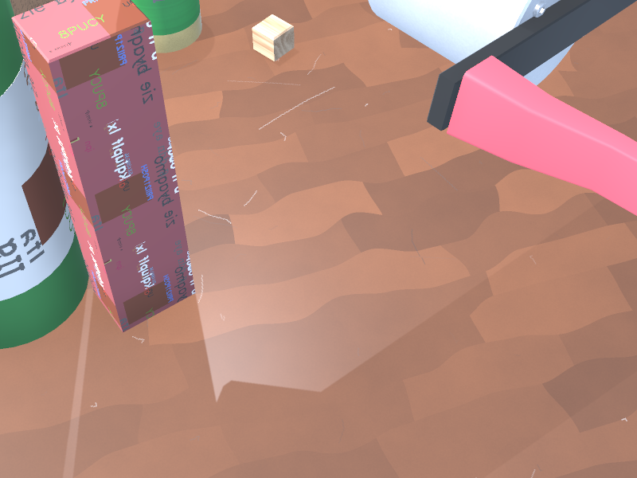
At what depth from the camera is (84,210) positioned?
0.45 m

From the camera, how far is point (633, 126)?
613 mm

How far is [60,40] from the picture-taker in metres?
0.38

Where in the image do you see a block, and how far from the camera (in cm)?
(273, 37), 63.7 cm

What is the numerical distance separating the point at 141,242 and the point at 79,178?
6.1 cm

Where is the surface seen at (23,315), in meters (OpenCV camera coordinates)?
(-0.150, 0.039, 0.492)

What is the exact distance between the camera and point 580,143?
0.819ft

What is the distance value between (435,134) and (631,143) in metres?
0.36

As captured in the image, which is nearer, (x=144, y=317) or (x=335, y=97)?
(x=144, y=317)

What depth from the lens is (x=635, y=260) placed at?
1.785 feet

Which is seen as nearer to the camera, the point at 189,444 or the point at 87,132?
the point at 87,132

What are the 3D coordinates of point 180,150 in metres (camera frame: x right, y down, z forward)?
(-0.085, -0.054, 0.599)

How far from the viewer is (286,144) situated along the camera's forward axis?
60.2cm

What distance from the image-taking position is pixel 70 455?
468 millimetres

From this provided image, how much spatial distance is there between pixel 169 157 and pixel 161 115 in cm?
2.7

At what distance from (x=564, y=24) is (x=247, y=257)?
0.947 ft

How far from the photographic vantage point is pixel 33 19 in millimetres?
386

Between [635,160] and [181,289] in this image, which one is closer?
[635,160]
